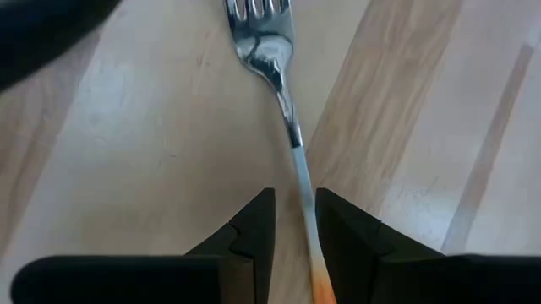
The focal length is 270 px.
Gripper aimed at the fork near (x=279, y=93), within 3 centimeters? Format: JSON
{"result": false}
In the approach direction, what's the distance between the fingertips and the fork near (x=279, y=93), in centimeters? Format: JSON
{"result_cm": 1.5}
